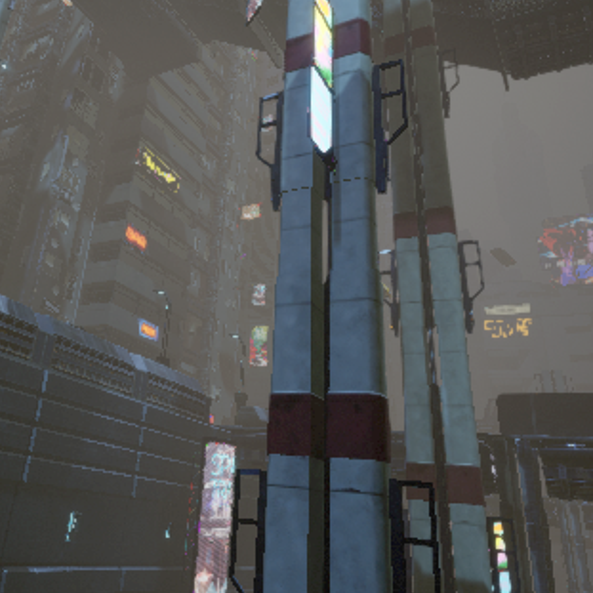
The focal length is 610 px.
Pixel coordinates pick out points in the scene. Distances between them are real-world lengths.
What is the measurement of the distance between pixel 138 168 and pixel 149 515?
25320mm

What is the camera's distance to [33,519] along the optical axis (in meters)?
20.3

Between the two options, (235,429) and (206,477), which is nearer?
(206,477)

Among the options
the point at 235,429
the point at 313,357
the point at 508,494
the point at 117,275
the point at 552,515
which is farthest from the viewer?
the point at 552,515

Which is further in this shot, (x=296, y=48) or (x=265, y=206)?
(x=265, y=206)

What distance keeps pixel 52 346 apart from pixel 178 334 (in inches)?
977

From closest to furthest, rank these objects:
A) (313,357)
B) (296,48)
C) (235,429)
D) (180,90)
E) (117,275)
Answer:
(313,357)
(296,48)
(235,429)
(117,275)
(180,90)

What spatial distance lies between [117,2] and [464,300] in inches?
1182

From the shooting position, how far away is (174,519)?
91.2 feet

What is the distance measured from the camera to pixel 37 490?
20480mm

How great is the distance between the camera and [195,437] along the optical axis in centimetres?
2948

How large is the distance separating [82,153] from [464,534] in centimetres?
3165

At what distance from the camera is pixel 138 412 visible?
83.8 feet

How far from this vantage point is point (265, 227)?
227 ft

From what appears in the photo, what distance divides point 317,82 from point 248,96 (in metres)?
59.4

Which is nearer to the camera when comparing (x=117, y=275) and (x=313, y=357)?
(x=313, y=357)

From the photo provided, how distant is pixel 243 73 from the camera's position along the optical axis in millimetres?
68353

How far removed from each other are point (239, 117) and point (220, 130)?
5.53 meters

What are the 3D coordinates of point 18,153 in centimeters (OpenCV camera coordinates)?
(-1914, -976, 3856)

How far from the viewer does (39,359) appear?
21038 millimetres

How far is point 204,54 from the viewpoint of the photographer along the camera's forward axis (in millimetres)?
53605

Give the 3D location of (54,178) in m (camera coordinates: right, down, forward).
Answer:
(-15.49, -7.52, 36.48)

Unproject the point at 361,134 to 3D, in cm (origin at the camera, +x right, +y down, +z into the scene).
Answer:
(139, -363, 1355)
